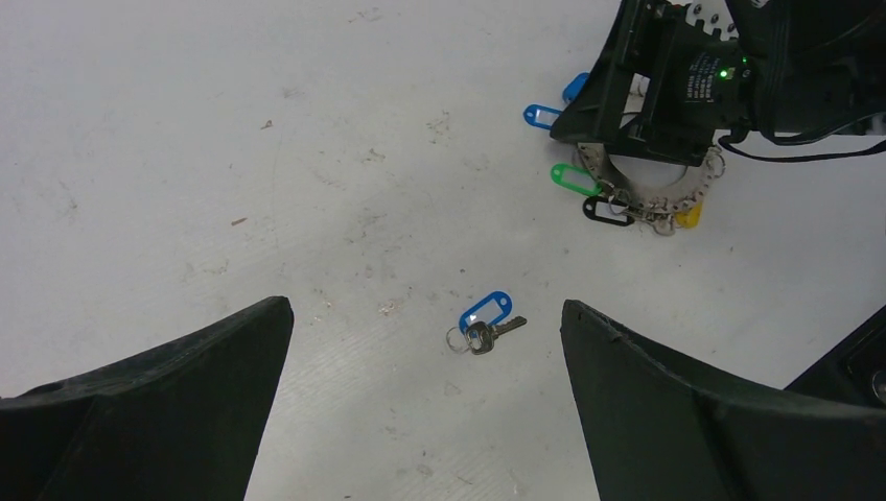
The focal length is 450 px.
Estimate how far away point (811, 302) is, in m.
0.408
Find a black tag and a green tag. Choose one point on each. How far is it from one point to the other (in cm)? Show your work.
Black tag: at (598, 213), depth: about 40.5 cm
Green tag: at (570, 176), depth: about 41.5 cm
Gap across the image: about 4.1 cm
Depth gap = 41.5 - 40.5 = 1.0 cm
Distance = sqrt(gap across the image^2 + depth gap^2) = sqrt(4.1^2 + 1.0^2) = 4.2 cm
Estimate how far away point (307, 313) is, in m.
0.347
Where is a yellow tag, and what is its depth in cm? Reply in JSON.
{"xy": [688, 218], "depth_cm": 41.3}
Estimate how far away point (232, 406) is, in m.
0.108
